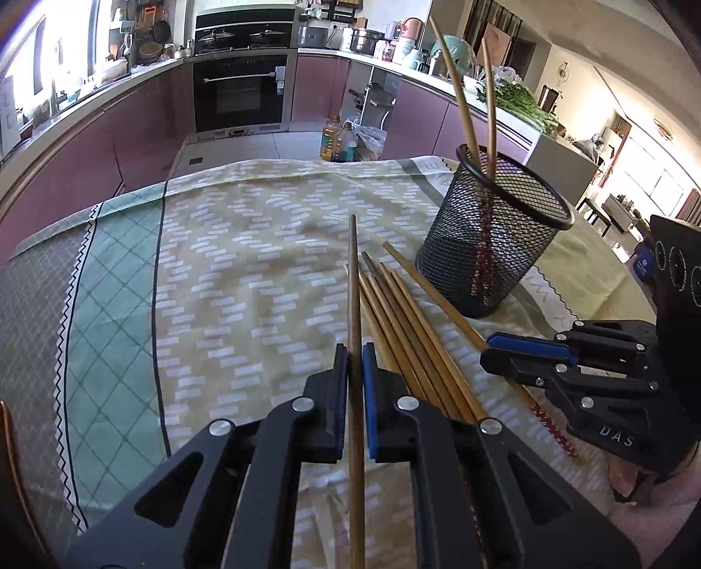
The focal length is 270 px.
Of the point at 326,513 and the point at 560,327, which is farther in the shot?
the point at 560,327

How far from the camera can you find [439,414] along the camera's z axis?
71 millimetres

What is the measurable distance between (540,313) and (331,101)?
92.41 inches

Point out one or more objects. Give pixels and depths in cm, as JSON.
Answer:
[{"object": "patterned tablecloth", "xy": [218, 272], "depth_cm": 16.5}, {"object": "oven", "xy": [241, 88], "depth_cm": 154.4}, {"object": "plain brown chopstick", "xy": [352, 285], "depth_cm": 15.1}]

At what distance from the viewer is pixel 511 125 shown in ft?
1.934

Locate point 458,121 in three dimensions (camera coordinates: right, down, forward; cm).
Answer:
(37.8, -58.1, 78.8)

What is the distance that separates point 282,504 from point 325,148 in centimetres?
191.9

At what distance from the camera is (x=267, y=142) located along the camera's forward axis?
6.025ft

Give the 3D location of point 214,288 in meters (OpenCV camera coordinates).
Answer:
(-0.089, 0.003, 0.157)

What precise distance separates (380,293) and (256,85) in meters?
2.215

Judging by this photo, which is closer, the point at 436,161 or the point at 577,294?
the point at 577,294

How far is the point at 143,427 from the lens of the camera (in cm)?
9.4

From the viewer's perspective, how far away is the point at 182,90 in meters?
1.316

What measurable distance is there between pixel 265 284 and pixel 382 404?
4.56 inches

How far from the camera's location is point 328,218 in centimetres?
21.6

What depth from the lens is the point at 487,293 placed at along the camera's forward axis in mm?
164

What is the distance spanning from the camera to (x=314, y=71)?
1626 mm

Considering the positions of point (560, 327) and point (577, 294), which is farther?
point (577, 294)
